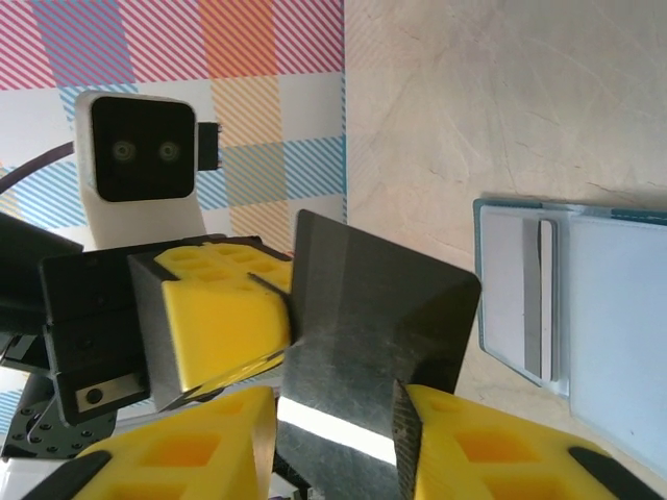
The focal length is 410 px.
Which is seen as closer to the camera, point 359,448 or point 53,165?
point 359,448

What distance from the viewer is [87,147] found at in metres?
0.151

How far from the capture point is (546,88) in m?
0.198

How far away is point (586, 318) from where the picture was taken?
0.597 feet

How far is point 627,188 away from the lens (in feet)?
0.541

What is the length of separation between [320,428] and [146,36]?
1.686 feet

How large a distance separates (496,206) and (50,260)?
0.224 meters

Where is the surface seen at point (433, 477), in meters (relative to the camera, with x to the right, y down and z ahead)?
(0.016, 0.034, 0.061)

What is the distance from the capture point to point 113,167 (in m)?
0.157

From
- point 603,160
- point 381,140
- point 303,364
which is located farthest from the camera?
point 381,140

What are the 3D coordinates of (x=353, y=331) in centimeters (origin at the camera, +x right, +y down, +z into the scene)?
(0.6, 2.0, 10.3)

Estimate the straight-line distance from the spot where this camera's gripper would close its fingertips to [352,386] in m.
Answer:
0.014

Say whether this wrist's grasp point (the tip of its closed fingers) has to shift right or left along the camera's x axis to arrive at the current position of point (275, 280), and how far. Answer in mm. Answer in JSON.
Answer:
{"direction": "left", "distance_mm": 19}

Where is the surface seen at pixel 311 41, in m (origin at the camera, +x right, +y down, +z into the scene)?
(-0.023, -0.271, 0.524)

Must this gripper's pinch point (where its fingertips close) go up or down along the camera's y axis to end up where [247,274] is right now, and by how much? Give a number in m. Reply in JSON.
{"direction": "up", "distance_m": 0.027}

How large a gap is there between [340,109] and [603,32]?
0.433 m

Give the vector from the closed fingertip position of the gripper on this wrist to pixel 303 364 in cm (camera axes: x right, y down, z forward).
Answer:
(-0.9, -0.2, 2.6)

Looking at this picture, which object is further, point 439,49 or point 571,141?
point 439,49

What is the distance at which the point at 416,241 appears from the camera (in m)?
0.372

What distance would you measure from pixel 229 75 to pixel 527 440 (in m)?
0.542

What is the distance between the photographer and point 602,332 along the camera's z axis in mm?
174

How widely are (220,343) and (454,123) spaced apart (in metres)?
0.229

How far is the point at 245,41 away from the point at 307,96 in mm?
103

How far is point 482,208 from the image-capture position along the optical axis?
256 mm

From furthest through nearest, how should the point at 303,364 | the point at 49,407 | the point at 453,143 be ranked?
the point at 453,143
the point at 49,407
the point at 303,364

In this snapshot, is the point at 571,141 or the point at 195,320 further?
the point at 571,141

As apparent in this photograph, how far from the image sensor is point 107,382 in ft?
0.532
